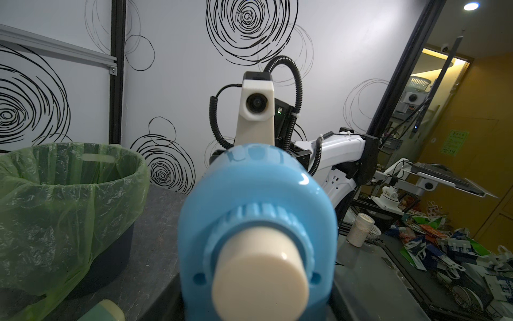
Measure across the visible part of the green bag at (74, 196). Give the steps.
Physical span ≈ 26.7 cm
Opposite edges: (74, 142), (74, 287)
Span in pixels = 287 − 142 = 145 px
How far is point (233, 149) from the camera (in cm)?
7.9
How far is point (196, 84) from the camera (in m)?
0.70
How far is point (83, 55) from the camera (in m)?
0.55
